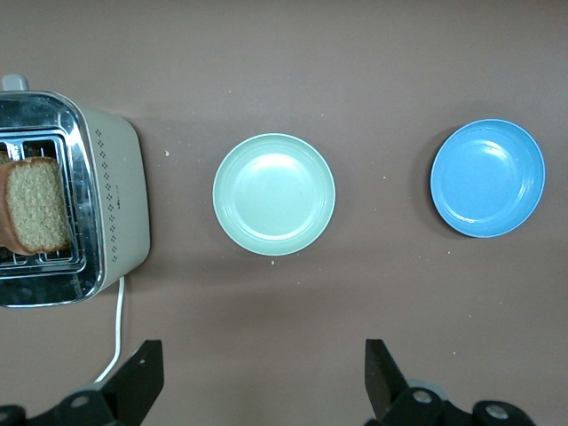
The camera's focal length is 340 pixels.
To reach the bread slice at pixel (34, 226), which vertical direction in the picture must the toaster at pixel (93, 144) travel?

down

Which way, left or right, should the mint-green plate at pixel (272, 186) be dragged across the image to reach the blue plate at pixel (488, 169)?

right

Would getting the blue plate at pixel (488, 169) to the bread slice at pixel (34, 226) involve moving it closer to the camera or farther from the camera?

closer

Is the mint-green plate at pixel (272, 186) closer to the camera or farther from it than the bread slice at pixel (34, 226)?

farther

With the gripper fingers opening to 84 millimeters, is the blue plate at pixel (488, 169) too wide to fit between them?

yep

